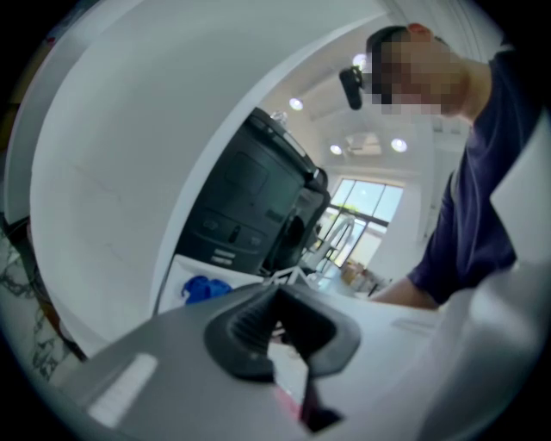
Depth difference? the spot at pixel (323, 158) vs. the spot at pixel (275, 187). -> around 560.5 centimeters
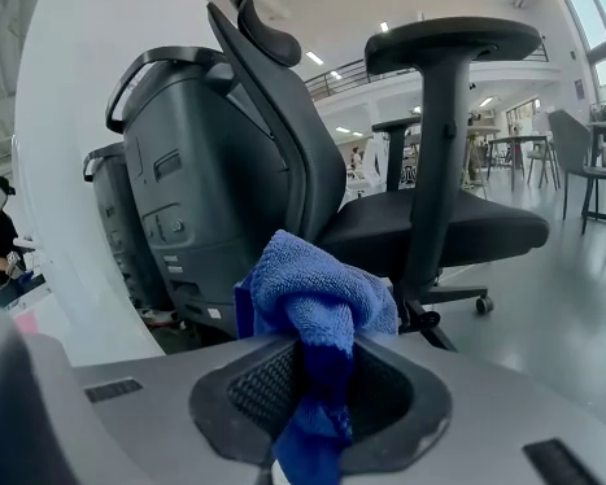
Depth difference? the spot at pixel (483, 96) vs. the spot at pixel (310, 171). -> around 229.7 centimeters
